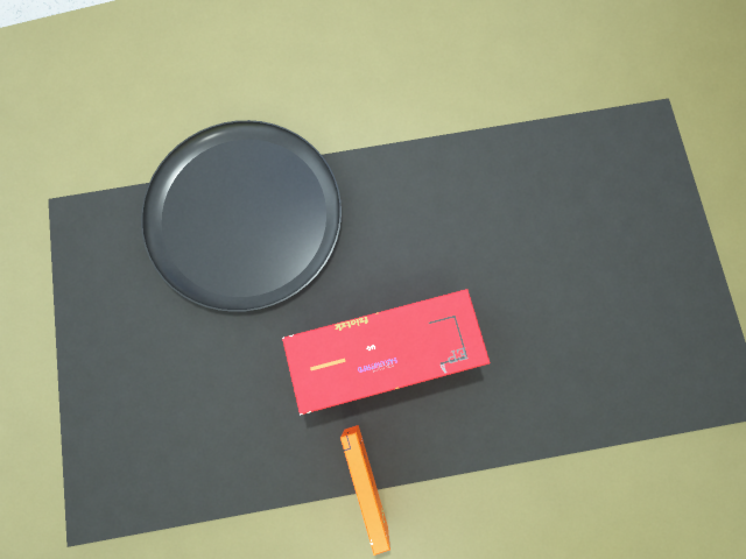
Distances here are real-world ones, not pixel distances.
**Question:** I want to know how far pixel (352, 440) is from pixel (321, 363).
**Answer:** 5.4 cm

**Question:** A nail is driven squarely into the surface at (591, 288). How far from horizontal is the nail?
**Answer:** 90 deg

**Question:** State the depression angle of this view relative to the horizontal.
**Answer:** 79 deg

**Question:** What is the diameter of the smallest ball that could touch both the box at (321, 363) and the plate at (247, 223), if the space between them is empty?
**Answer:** 3.1 cm

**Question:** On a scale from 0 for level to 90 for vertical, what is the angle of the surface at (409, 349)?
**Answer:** 0 deg

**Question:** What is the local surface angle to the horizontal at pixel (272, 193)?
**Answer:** 0 deg

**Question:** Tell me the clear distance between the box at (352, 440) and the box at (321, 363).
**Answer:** 2.0 cm

